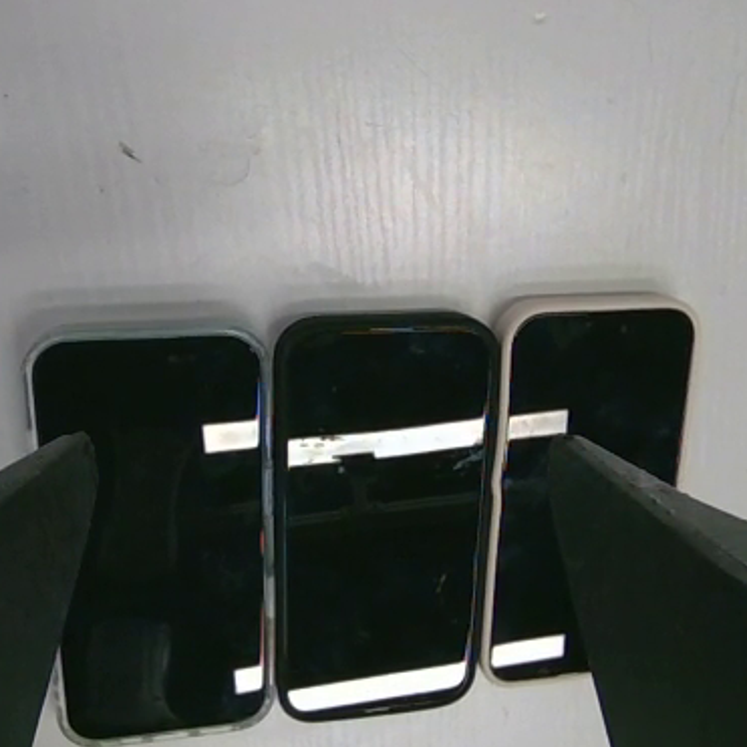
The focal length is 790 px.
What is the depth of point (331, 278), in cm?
25.6
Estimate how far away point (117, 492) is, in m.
0.250
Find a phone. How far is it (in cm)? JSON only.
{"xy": [385, 399], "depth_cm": 26.0}
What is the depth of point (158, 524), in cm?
25.6
